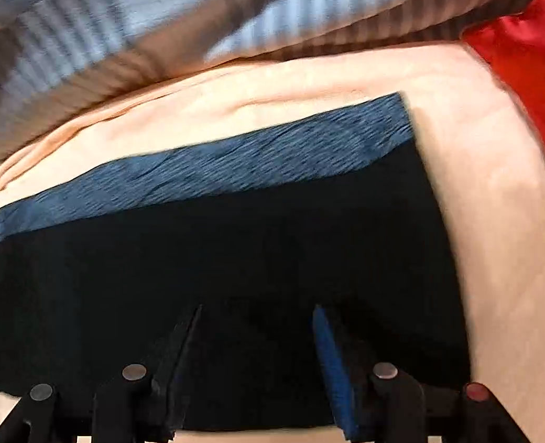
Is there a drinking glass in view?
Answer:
No, there isn't.
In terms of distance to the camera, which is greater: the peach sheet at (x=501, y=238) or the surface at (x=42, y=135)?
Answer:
the surface at (x=42, y=135)
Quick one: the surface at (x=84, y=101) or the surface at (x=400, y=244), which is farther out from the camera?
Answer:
the surface at (x=84, y=101)
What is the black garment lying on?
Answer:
The black garment is lying on a peach-coloured cloth.
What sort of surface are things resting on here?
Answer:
A soft peach-coloured cloth
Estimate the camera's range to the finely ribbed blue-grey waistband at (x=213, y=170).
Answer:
17.6 cm
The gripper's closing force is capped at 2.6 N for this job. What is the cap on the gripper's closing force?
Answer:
2.6 N
